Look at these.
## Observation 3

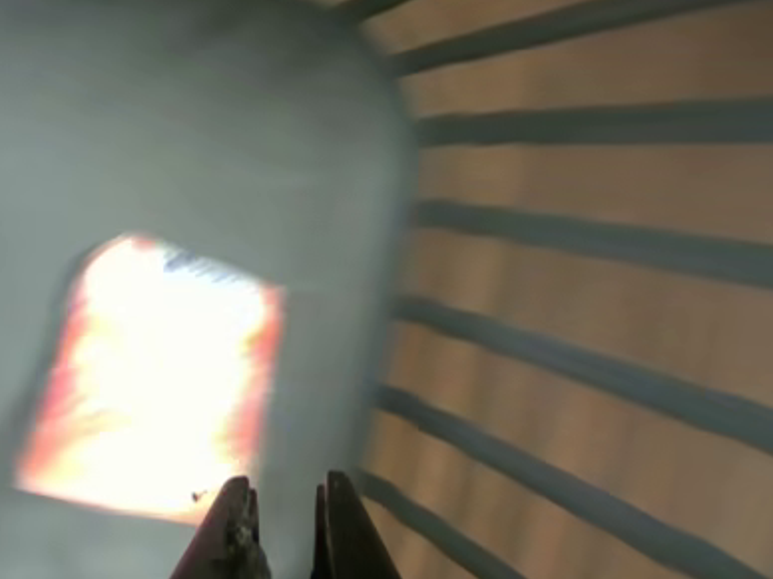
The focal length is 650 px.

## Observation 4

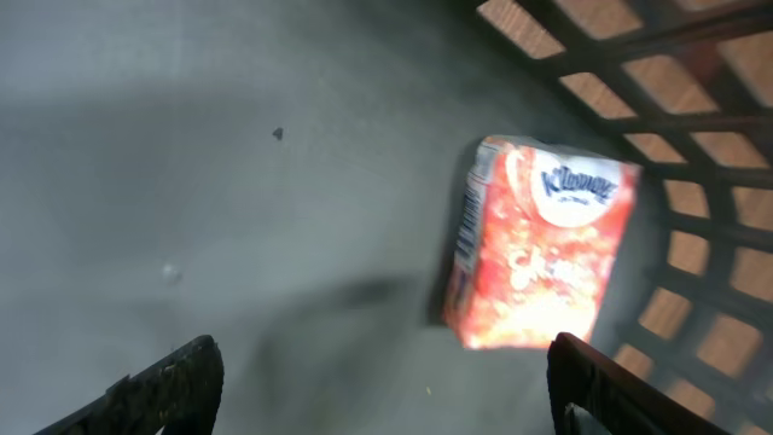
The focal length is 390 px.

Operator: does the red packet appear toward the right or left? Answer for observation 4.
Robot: right
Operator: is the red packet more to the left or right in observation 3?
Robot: left
